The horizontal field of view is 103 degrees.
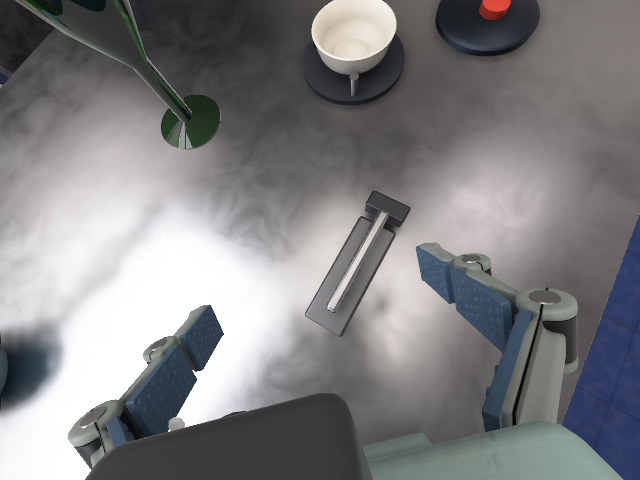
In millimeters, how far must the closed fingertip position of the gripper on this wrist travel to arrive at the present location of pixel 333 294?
109

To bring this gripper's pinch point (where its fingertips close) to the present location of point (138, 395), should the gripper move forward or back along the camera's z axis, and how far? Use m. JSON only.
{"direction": "back", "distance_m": 0.068}

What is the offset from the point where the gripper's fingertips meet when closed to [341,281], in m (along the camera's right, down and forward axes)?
(0.026, 0.011, 0.107)

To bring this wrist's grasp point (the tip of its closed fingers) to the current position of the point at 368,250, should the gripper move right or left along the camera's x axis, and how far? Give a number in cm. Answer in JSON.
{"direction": "right", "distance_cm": 5.6}

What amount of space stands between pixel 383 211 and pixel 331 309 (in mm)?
124

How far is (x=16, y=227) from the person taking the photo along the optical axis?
377mm

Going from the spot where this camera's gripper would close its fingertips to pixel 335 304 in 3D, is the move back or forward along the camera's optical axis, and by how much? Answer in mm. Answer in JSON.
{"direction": "forward", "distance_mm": 102}

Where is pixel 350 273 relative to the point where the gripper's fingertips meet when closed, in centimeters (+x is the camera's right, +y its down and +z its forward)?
(3.6, 0.2, 10.7)

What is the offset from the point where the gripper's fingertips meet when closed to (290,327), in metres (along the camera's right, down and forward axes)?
(-0.033, 0.070, 0.135)

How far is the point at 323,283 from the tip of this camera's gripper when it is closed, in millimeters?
132

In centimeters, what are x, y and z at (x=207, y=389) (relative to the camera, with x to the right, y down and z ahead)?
(-13.2, 17.5, 29.7)

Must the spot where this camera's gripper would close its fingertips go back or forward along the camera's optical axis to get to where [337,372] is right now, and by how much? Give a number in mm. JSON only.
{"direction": "forward", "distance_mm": 118}

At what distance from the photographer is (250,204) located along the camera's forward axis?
0.346 meters

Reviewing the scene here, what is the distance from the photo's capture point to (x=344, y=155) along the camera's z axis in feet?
1.144

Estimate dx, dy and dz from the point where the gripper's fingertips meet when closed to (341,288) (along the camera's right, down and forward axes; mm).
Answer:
(26, 18, 105)

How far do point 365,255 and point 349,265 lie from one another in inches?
0.82

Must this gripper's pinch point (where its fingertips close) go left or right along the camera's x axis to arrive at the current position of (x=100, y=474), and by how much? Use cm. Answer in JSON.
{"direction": "left", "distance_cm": 2.2}

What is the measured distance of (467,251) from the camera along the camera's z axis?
303 mm

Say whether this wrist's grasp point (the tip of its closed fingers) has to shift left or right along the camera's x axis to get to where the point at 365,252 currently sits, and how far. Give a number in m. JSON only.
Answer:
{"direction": "right", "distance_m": 0.053}
